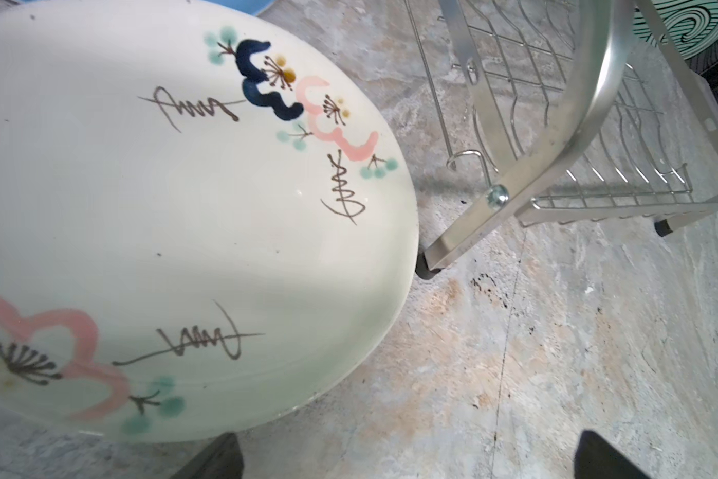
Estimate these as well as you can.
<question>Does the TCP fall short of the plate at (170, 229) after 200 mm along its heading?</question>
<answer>no</answer>
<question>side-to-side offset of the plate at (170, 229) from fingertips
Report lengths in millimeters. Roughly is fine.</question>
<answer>104 mm left</answer>
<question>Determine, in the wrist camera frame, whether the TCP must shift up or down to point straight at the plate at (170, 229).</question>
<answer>up</answer>
